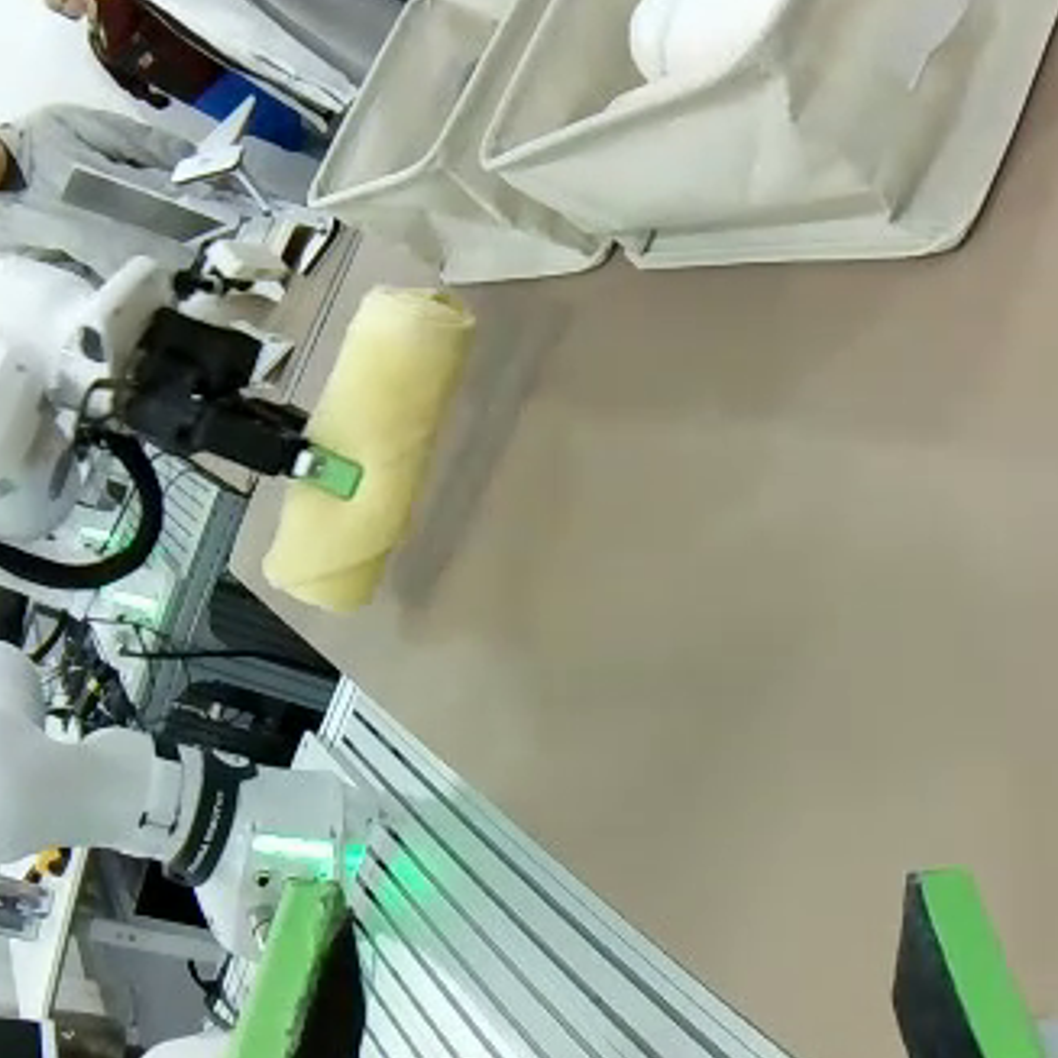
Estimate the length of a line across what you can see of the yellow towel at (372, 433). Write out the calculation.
Actual size ≈ 22.1 cm
Opposite edges: (311, 603), (424, 293)
Size in the image = sqrt((424 - 311)^2 + (603 - 293)^2) = 330 px
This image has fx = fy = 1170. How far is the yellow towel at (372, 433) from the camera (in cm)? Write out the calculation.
Depth = focal length * actual size / size in the image = 1170 * 22.1 / 330 = 78.4 cm
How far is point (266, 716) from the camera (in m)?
2.181
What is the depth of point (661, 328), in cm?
64.5
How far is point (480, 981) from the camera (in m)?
0.851
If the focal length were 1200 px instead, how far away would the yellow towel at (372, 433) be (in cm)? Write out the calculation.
Depth = focal length * actual size / size in the image = 1200 * 22.1 / 330 = 80.4 cm
